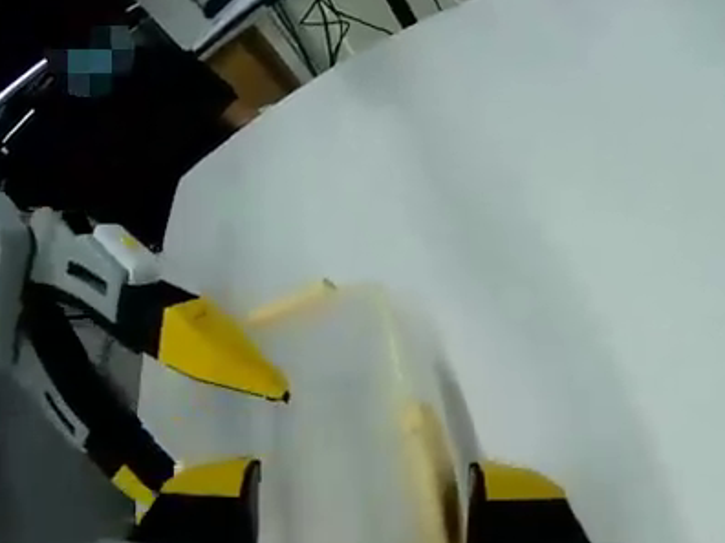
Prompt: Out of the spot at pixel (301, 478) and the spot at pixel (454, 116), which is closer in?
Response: The spot at pixel (301, 478)

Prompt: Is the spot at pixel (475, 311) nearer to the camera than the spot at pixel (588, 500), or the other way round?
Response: The spot at pixel (588, 500)

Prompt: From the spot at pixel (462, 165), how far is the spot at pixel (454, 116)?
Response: 6.3 centimeters

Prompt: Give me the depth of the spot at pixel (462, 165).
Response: 25.8 centimeters

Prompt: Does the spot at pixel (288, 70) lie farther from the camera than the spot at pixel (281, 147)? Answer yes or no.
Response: Yes

